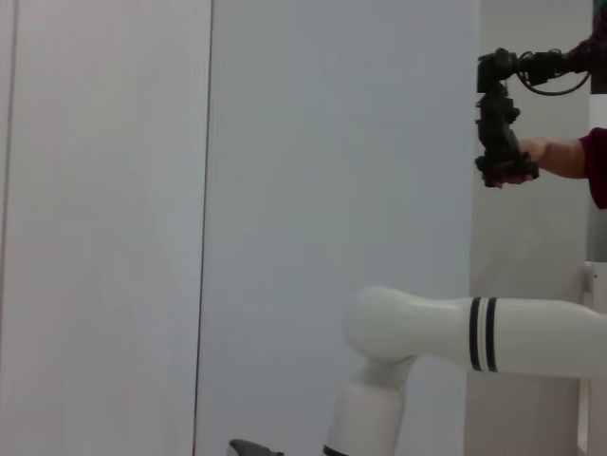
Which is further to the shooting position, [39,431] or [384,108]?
[384,108]

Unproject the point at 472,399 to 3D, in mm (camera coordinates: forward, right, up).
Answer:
(1792, 541, -521)

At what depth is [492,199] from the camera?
71.41 inches

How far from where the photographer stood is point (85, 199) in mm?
602

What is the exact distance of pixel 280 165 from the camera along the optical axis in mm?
853

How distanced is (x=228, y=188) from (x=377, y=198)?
0.22 m

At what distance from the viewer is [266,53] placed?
2.818ft

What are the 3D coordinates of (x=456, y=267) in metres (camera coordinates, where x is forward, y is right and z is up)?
(0.799, 0.220, -0.051)

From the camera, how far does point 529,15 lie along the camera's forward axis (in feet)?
5.67

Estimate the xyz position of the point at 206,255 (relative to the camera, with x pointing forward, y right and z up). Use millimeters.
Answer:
(875, -138, -38)

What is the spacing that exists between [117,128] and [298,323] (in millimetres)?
376

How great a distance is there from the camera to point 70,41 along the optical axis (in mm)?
572

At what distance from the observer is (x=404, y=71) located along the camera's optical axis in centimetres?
81.7

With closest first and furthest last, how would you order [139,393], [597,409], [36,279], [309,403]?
1. [36,279]
2. [139,393]
3. [309,403]
4. [597,409]

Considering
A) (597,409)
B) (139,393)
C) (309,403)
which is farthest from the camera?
(597,409)

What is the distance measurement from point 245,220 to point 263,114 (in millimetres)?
160

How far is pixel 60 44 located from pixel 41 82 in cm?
4.9

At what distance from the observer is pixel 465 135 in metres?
0.80

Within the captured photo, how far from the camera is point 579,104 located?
180.8 cm

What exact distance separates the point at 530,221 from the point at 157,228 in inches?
54.37

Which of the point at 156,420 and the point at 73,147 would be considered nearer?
the point at 73,147

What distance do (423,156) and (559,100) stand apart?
1.24 m

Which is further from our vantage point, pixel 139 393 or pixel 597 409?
pixel 597 409
